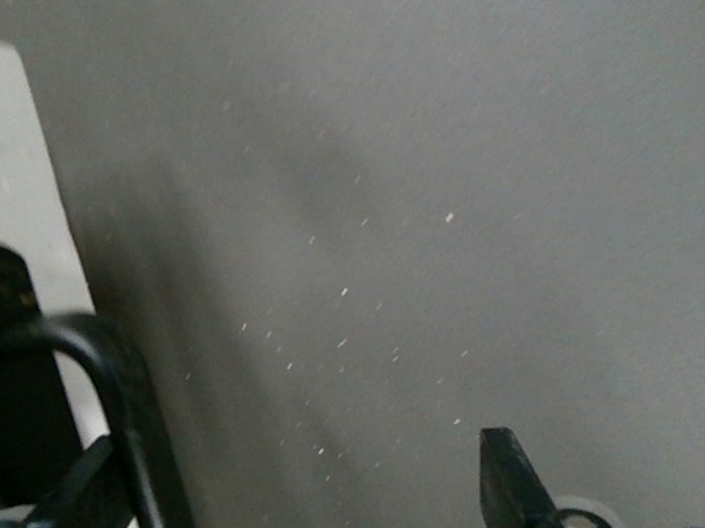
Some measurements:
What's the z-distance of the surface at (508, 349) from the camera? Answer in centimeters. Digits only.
28.3

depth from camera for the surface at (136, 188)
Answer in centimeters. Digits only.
30.2

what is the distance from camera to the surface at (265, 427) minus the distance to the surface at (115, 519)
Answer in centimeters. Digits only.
17.5

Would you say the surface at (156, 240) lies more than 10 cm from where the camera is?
Yes

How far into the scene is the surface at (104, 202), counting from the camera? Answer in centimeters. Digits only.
30.7

